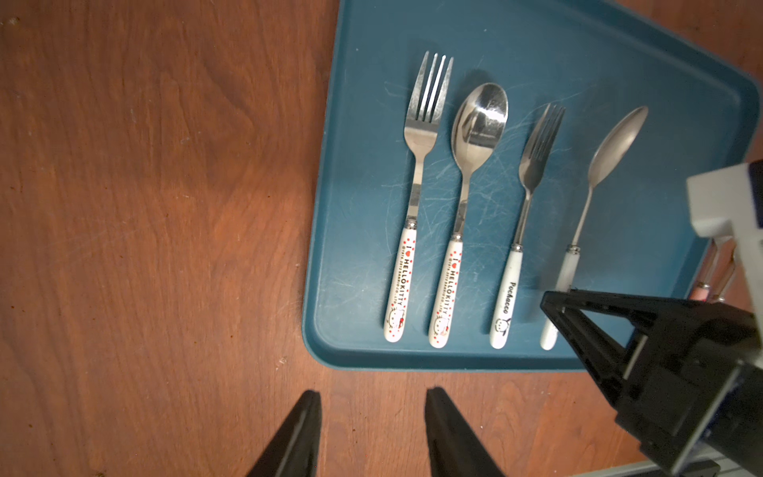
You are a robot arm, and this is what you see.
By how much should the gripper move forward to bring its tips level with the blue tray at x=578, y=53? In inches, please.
6.5 inches
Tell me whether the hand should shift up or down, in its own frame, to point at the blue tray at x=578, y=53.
Up
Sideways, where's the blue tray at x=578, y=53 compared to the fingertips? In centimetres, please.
Right 14.5 centimetres
